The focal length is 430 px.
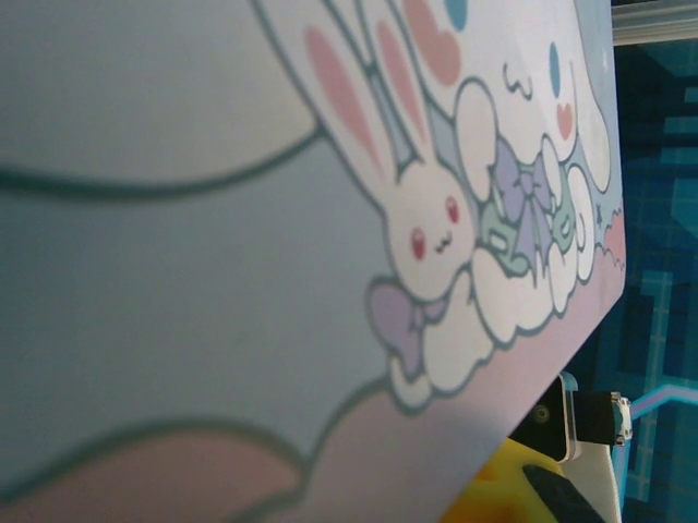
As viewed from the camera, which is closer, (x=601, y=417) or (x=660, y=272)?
(x=601, y=417)

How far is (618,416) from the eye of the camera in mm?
191

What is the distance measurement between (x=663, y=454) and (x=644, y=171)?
0.38 meters

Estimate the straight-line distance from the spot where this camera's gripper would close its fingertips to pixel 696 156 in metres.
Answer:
0.69

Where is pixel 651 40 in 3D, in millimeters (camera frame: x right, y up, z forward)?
(428, 312, 595)

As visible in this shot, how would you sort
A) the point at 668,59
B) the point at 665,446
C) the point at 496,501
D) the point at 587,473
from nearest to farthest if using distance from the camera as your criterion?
the point at 496,501, the point at 587,473, the point at 665,446, the point at 668,59

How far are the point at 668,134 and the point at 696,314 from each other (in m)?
0.25

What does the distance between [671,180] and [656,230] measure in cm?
7.2

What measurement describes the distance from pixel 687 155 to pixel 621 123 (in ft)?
0.31

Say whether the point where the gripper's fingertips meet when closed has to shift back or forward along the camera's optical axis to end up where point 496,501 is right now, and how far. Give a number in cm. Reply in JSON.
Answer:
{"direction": "back", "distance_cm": 3.7}

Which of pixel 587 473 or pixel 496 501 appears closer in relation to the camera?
pixel 496 501

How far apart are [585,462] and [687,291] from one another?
1.626ft

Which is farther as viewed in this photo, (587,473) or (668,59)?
(668,59)

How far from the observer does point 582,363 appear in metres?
0.59

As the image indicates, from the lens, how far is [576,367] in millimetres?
595

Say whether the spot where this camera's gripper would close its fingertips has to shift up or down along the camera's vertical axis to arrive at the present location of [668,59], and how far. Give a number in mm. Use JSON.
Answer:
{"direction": "up", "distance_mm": 317}

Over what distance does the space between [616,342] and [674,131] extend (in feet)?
0.99

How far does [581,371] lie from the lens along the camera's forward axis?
1.939 feet

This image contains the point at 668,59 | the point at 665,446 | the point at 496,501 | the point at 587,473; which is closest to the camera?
the point at 496,501

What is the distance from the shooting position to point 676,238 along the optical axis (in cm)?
56.2

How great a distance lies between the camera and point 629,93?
60.7 centimetres

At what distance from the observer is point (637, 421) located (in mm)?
555

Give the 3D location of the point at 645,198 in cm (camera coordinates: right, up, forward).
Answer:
(41.1, 8.6, 58.4)

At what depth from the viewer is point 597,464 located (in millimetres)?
187

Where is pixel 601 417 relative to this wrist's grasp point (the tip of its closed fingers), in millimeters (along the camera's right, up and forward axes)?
(114, -37, 98)

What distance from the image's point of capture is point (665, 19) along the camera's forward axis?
0.58m

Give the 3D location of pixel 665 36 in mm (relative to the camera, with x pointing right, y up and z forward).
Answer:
(441, 313, 586)
